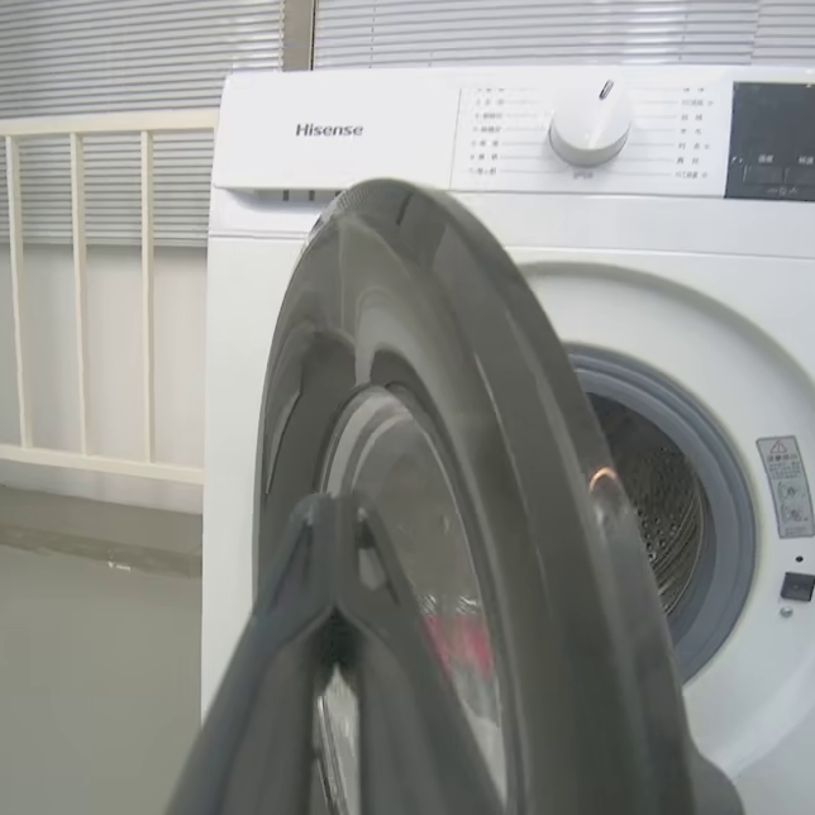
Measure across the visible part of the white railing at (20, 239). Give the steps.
Actual size ≈ 87.0 cm
Edge pixels: (19, 462), (22, 119)
Size in the image = √((22 − 19)² + (462 − 119)²) = 343 px
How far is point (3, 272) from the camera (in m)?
1.573
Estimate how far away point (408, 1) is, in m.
1.296
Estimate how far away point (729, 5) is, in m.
1.145
